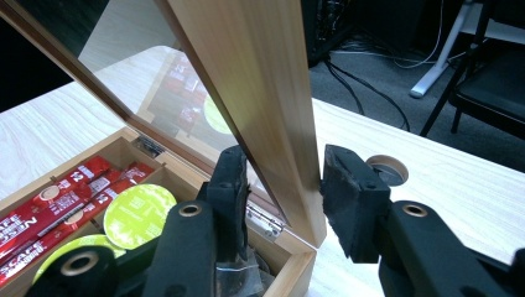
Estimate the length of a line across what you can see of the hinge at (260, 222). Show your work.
Physical span ≈ 1.6 cm
Edges: (255, 230), (267, 213)
Span in pixels = sqrt((267 - 255)^2 + (230 - 213)^2) = 21 px
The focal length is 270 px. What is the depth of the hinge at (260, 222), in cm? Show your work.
Distance = focal length * physical span / span in pixels = 270 * 1.6 / 21 = 20.6 cm
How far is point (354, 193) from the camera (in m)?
0.072
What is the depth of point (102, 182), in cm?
23.6
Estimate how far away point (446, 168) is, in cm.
32.2
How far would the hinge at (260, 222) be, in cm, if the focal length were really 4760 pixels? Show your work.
Distance = focal length * physical span / span in pixels = 4760 * 1.6 / 21 = 362.7 cm
